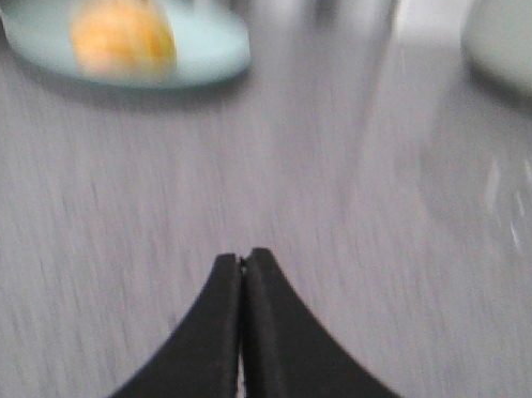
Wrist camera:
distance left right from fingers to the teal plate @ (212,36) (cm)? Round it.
left 3
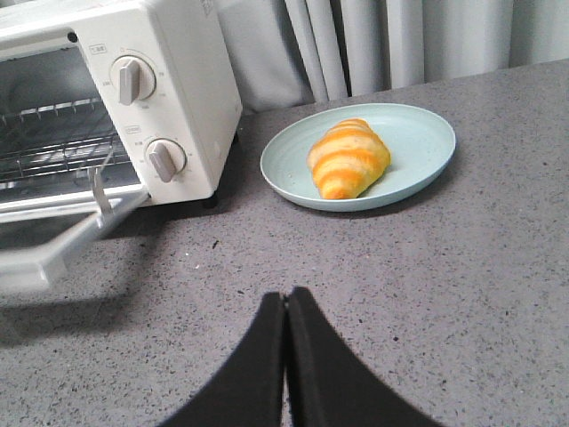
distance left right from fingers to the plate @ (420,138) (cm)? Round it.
right 15
